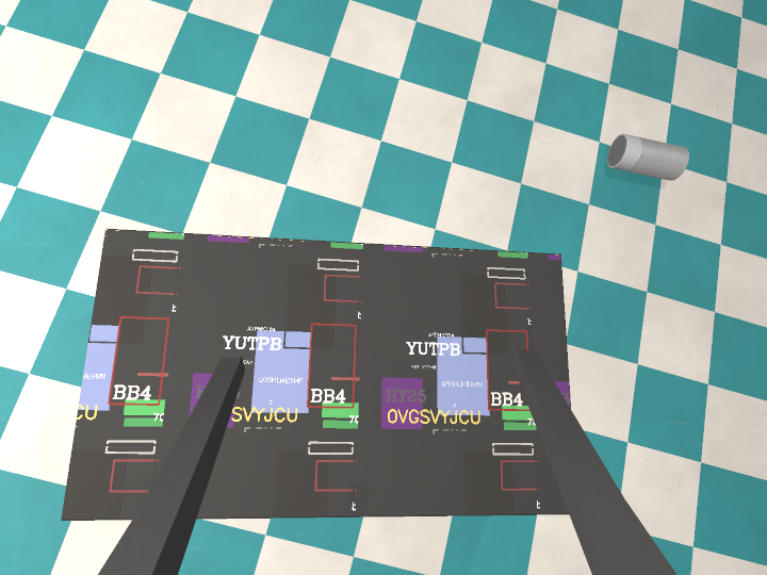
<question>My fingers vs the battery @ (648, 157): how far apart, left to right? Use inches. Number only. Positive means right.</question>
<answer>8.0</answer>
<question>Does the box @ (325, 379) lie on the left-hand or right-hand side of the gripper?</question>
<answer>left</answer>
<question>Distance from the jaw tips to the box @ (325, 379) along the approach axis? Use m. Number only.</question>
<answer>0.059</answer>
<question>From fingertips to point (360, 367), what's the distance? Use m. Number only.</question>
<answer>0.085</answer>
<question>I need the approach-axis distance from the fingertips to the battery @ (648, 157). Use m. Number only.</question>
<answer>0.240</answer>
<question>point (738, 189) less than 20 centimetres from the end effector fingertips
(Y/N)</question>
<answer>N</answer>
